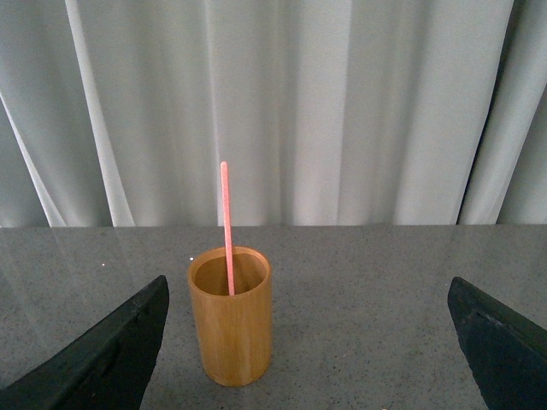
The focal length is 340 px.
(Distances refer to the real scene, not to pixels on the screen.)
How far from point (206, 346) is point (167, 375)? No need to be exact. About 8 cm
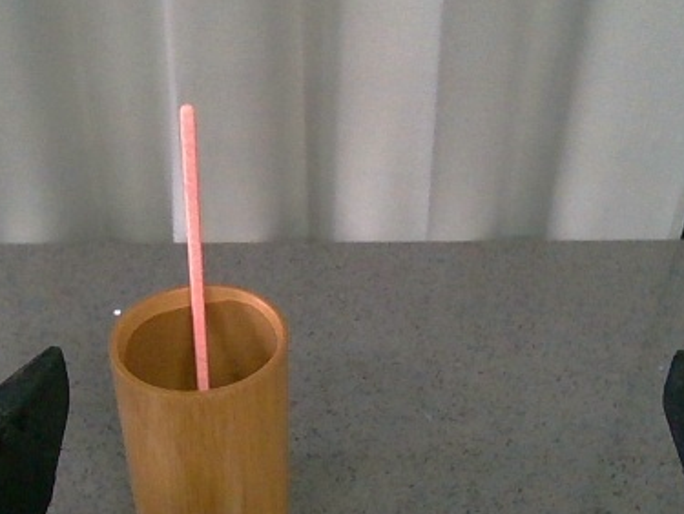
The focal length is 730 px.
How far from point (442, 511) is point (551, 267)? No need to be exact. About 28 cm
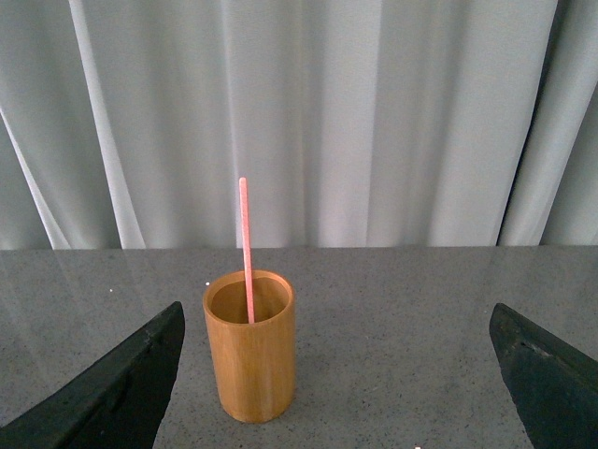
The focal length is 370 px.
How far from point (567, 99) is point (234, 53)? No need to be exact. About 47 cm
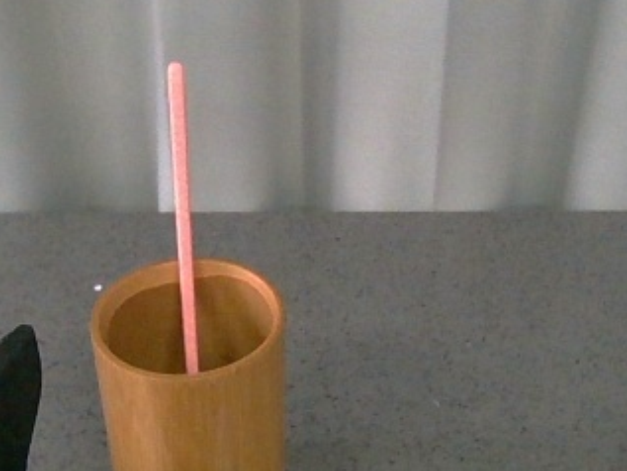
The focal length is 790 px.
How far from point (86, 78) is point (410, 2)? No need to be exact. About 26 cm
